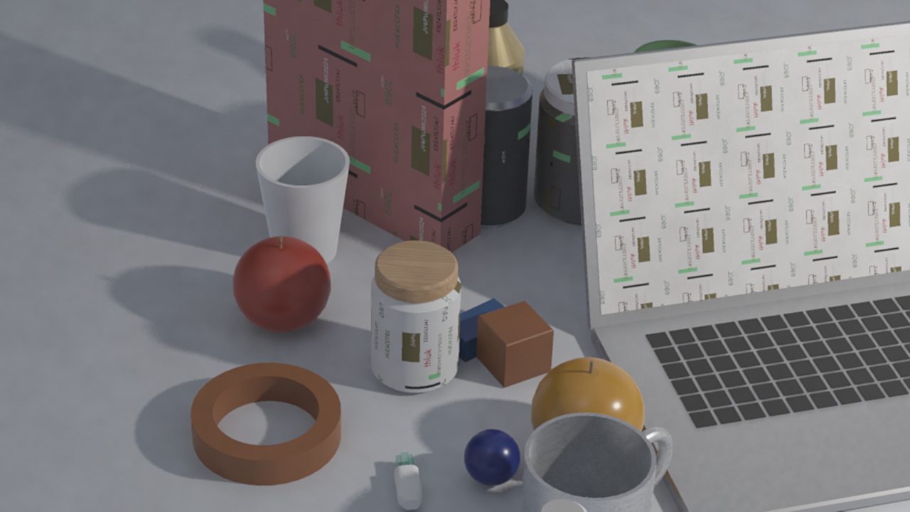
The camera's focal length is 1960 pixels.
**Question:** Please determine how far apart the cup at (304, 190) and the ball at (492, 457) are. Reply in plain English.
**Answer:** The direct distance between the cup at (304, 190) and the ball at (492, 457) works out to 0.29 m.

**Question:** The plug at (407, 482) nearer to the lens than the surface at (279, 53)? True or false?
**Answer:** true

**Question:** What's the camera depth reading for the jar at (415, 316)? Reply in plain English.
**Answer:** The picture puts the jar at (415, 316) at a depth of 1.41 m.

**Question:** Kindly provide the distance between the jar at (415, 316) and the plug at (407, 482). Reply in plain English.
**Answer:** The distance from the jar at (415, 316) to the plug at (407, 482) is 0.12 m.

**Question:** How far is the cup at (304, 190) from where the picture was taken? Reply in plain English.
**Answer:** The estimated depth of the cup at (304, 190) from the camera is 1.52 m.

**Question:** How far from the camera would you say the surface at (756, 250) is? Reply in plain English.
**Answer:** Along the camera's viewing axis, the surface at (756, 250) is 1.53 m out.

